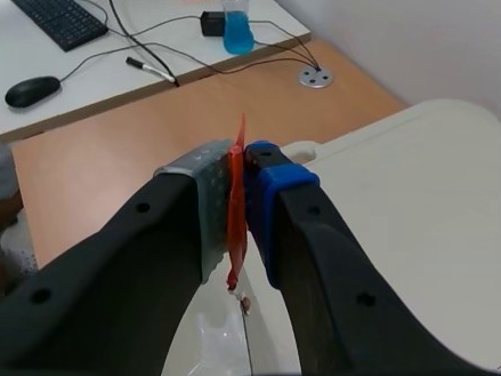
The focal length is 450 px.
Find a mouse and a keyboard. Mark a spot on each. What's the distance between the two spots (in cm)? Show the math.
Mouse: pixel (33, 92), depth: about 89.1 cm
Keyboard: pixel (56, 9), depth: about 112.7 cm
Gap across the image: about 25.1 cm
Depth gap = 112.7 - 89.1 = 23.6 cm
Total distance = sqrt(gap across the image^2 + depth gap^2) = sqrt(25.1^2 + 23.6^2) = 34.5 cm
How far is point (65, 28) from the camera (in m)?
1.07
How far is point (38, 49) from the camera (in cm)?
102.7
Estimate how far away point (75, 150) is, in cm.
81.6
